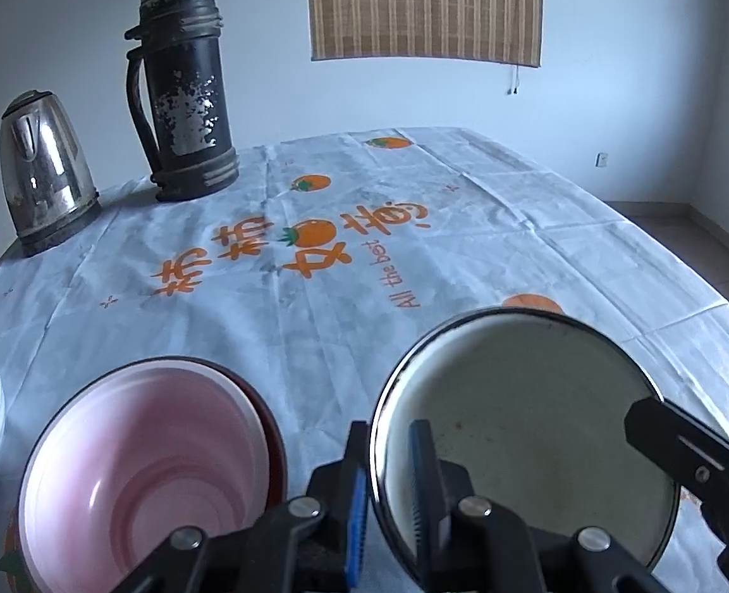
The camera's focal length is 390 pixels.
In the actual world, the pink bowl located at (149, 472) is how far from the enamel bowl located at (528, 440)?
Answer: About 17.2 cm.
Please compare the enamel bowl located at (528, 440) and the pink bowl located at (149, 472) and say which is nearer to the camera.
Answer: the enamel bowl
20 cm — is the surface at (211, 230) closer than that to the camera?
Answer: nope
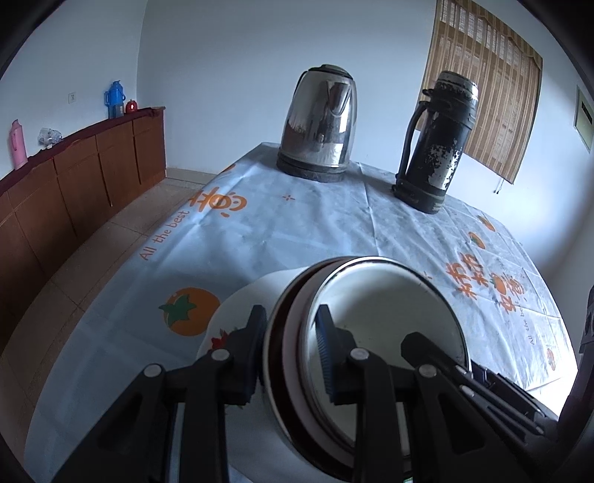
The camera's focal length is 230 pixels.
In the actual world, the nested bowls located at (386, 316) is how far from the printed orange persimmon located at (189, 310)?
Answer: About 16.3 cm.
Please compare the steel kettle located at (319, 123) and the pale blue tablecloth located at (260, 230) and say which is nearer to the camera.
Answer: the pale blue tablecloth
8.7 cm — is the printed orange persimmon located at (189, 310) closer than that to the camera?
Answer: nope
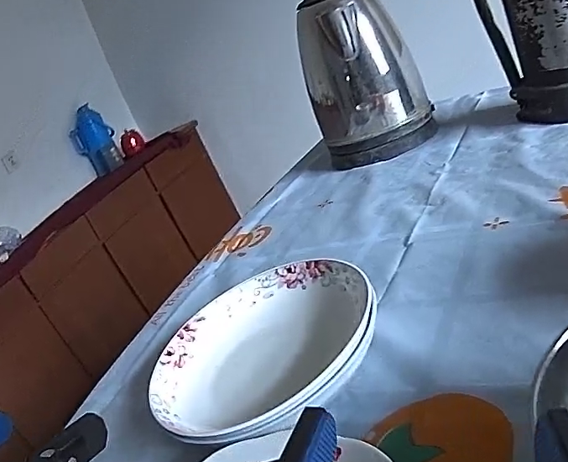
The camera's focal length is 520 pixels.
In the actual world, the surface at (96, 142) is how far from the surface at (372, 244)?
Answer: About 235.6 cm.
Please compare the surface at (372, 244) and the surface at (413, 49) and say which is nearer to the camera.
Answer: the surface at (372, 244)
600 cm — is the surface at (157, 50) closer than that to the camera?
Answer: yep
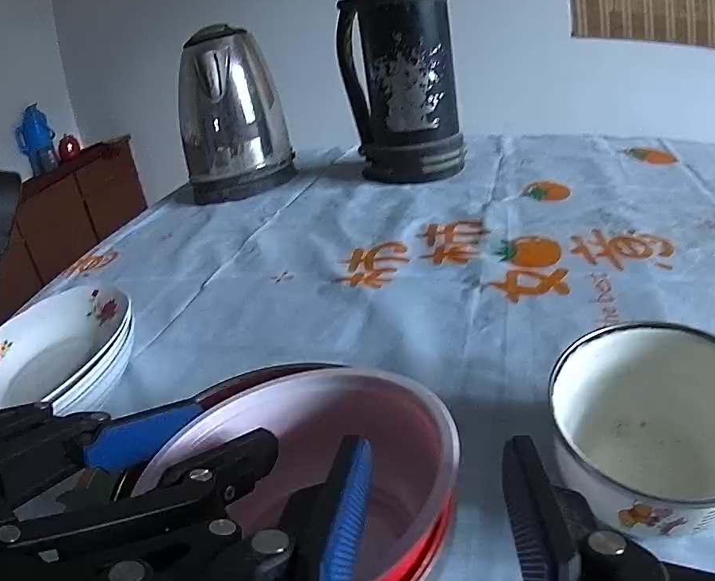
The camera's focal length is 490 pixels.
In the actual world, the creased pale blue tablecloth located at (705, 301) is how far from the deeper white enamel bowl located at (670, 424)?
Answer: About 13.5 cm.
Please compare the deeper white enamel bowl located at (670, 424) and the surface at (124, 442) and say which is nearer to the camera.
Answer: the surface at (124, 442)
12 cm — is the creased pale blue tablecloth located at (705, 301) closer than that to the camera?
Answer: nope
